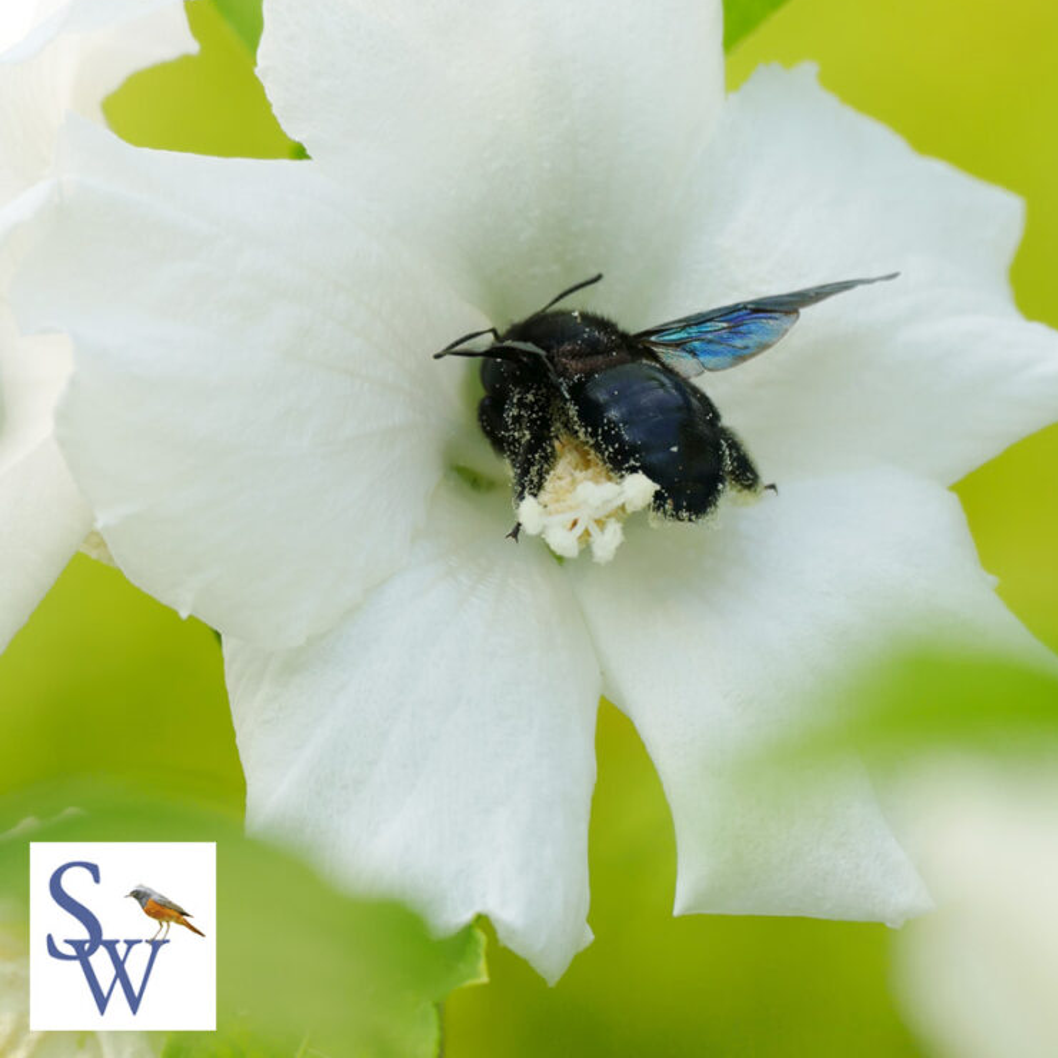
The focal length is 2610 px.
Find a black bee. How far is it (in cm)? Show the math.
Location: (629, 393)
Endpoints: (481, 411), (888, 279)
Size in pixels = sqrt((888 - 481)**2 + (411 - 279)**2) = 428 px
True size ~ 3.6 cm
Depth = focal length * true size / size in pixels = 2610 * 3.6 / 428 = 22.0 cm
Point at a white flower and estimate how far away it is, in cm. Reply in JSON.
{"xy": [473, 212], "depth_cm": 22.7}
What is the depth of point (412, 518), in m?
0.214
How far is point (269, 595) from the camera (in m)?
0.199
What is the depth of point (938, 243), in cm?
23.5
